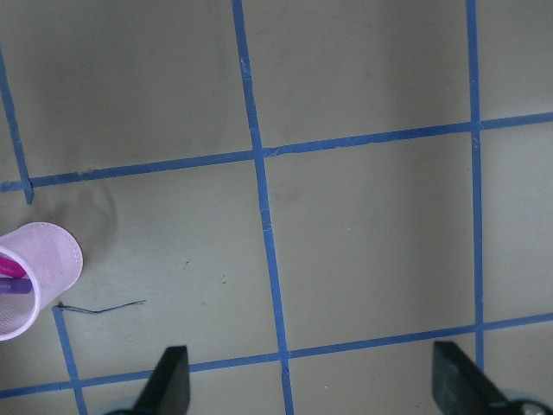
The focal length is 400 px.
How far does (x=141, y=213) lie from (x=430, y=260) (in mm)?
330

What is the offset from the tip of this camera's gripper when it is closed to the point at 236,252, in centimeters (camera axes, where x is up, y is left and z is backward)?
(0.8, 5.9, -29.0)

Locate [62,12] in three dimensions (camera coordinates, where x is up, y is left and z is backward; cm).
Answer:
(19.2, 21.2, -39.3)

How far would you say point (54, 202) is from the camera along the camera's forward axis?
428 mm

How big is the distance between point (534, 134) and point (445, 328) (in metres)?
0.244

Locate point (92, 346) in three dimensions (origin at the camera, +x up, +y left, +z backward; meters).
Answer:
(-0.160, 0.214, -0.463)

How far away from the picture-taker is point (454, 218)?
0.456 meters

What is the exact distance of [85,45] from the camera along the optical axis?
0.400 m

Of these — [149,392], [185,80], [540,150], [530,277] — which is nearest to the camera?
[149,392]

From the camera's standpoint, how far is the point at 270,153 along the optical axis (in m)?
0.431

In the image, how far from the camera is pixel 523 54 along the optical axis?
42.5 centimetres

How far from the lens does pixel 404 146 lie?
0.437 m

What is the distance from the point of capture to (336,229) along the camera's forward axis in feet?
1.480

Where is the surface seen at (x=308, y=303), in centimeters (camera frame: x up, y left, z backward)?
(-11.1, -3.5, -46.7)

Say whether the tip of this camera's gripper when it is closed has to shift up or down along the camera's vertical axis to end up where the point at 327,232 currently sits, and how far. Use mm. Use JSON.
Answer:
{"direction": "up", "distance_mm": 30}

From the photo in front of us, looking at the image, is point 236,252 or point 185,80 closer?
point 185,80

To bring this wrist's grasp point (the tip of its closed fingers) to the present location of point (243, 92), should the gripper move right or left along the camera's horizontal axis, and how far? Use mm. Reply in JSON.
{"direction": "left", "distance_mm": 48}

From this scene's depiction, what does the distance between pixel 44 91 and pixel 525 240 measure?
1.806 feet

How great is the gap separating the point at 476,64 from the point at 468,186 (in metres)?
0.130

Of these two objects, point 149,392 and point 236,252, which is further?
point 236,252

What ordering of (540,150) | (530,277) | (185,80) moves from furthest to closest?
(530,277), (540,150), (185,80)

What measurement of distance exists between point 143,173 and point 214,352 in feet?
0.730

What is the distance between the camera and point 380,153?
1.434ft

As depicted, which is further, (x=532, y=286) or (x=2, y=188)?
(x=532, y=286)

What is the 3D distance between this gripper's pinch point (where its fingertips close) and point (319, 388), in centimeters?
36.9

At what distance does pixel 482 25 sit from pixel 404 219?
218 millimetres

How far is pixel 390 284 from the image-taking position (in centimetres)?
46.8
